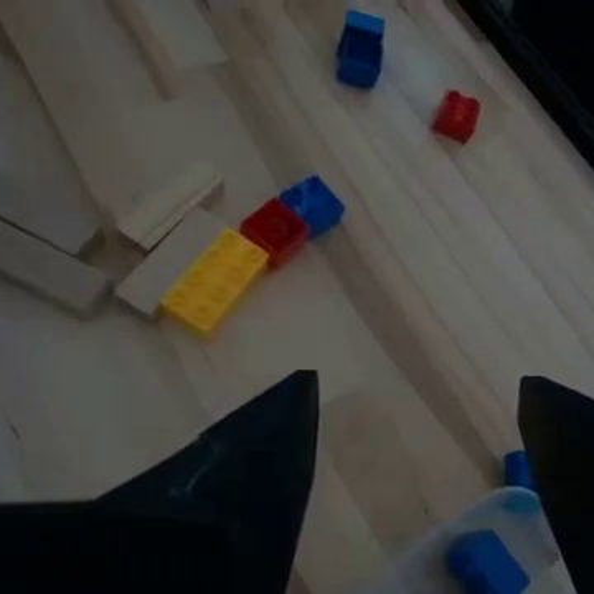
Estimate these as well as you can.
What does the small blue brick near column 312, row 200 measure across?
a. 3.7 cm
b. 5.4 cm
a
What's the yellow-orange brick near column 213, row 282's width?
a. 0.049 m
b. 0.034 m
b
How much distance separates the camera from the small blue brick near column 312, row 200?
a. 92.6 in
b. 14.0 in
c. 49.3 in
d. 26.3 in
b
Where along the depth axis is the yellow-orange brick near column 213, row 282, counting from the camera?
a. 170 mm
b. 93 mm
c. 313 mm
c
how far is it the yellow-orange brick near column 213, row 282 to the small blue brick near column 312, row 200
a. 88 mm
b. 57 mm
a
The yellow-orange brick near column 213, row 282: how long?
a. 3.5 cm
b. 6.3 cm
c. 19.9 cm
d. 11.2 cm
b
